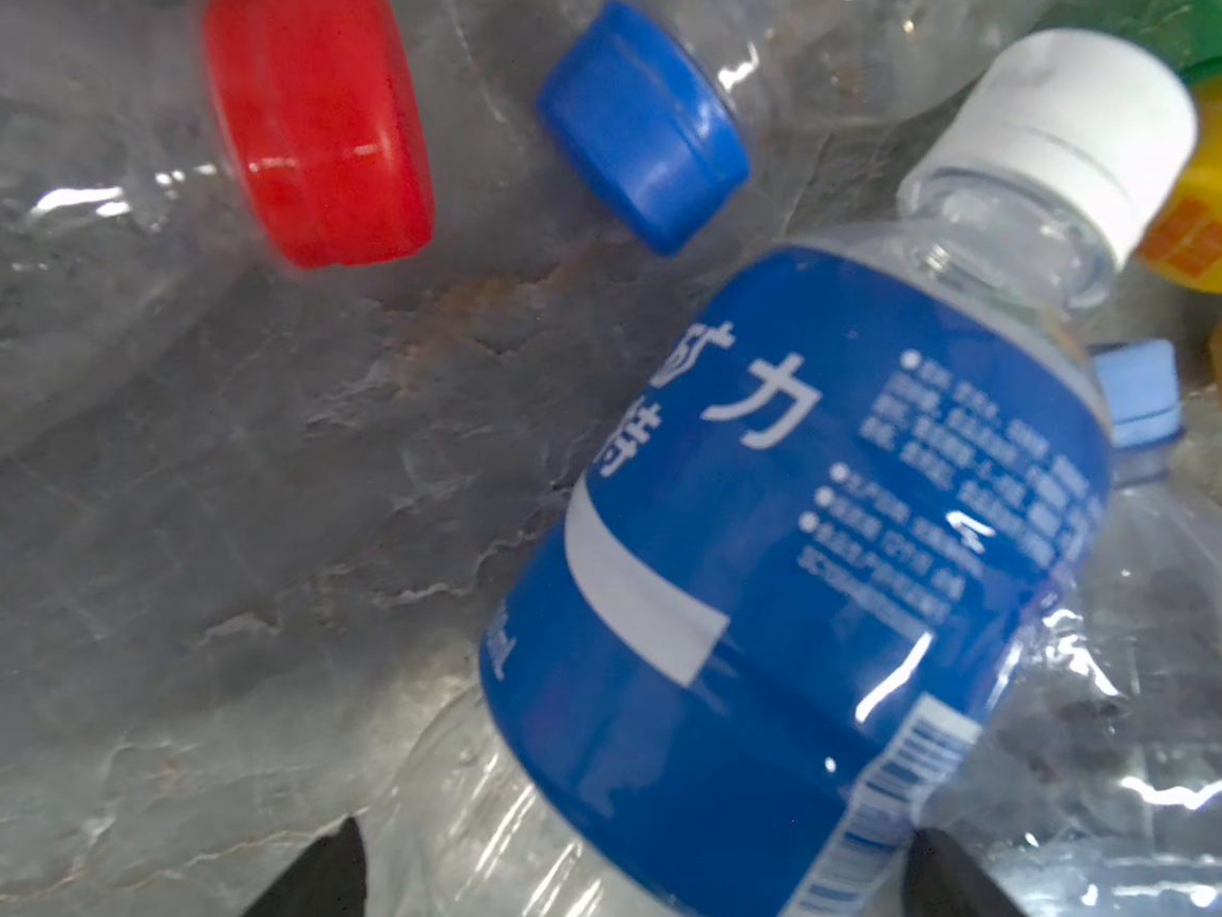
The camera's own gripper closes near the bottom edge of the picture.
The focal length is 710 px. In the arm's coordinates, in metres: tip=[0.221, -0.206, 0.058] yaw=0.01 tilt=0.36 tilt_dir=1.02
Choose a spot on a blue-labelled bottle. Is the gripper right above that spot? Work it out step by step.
Blue-labelled bottle: at (641, 823)
Where the gripper would land: (559, 703)
Error right in the picture ≈ 0.000 m
Error up in the picture ≈ 0.018 m, after correcting for the viewing angle (in raw pixels, the point is below the landing spot)
Picture right, in the arm's axes = (cos(yaw), sin(yaw)) = (cos(0.01), sin(0.01)) = (1.000, 0.010)
Picture up, in the arm's axes = (-sin(yaw), cos(yaw)) = (-0.010, 1.000)
Move = error right × picture right + error up × picture up = 0.000 × (1.000, 0.010) + 0.018 × (-0.010, 1.000) = (0.000, 0.018) m
Target = tip + move = (0.221, -0.206) + (0.000, 0.018) = (0.221, -0.188) m
Distance to move = √(0.000² + 0.018²) = 0.018 m
Lined up (within 0.02 m)? 0.018 < 0.02, so yes
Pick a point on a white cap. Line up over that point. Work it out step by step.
White cap: at (1078, 115)
Where the gripper would land: (559, 703)
Error right in the picture ≈ 0.062 m
Error up in the picture ≈ 0.093 m
Picture right, in the arm's axes = (cos(yaw), sin(yaw)) = (cos(0.01), sin(0.01)) = (1.000, 0.010)
Picture up, in the arm's axes = (-sin(yaw), cos(yaw)) = (-0.010, 1.000)
Move = error right × picture right + error up × picture up = 0.062 × (1.000, 0.010) + 0.093 × (-0.010, 1.000) = (0.061, 0.094) m
Target = tip + move = (0.221, -0.206) + (0.061, 0.094) = (0.282, -0.112) m
Distance to move = √(0.061² + 0.094²) = 0.112 m
Lined up to begin with (within 0.02 m)? 0.112 ≥ 0.02, so no
